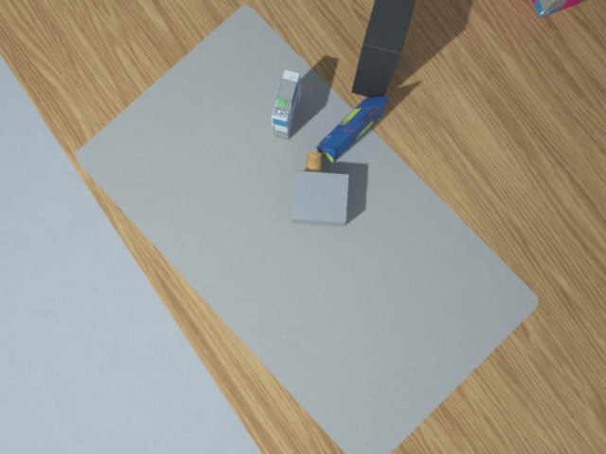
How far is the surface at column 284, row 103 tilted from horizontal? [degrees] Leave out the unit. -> 0
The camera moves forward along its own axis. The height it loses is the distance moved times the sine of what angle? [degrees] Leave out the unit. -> 83
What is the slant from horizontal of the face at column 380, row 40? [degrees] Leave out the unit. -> 0
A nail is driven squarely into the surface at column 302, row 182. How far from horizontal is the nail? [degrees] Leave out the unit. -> 90
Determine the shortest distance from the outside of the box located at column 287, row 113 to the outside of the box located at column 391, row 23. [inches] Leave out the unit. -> 2.5
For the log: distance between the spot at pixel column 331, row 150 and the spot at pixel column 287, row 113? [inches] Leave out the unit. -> 2.6
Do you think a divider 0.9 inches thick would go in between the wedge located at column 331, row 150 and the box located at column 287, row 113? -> Yes
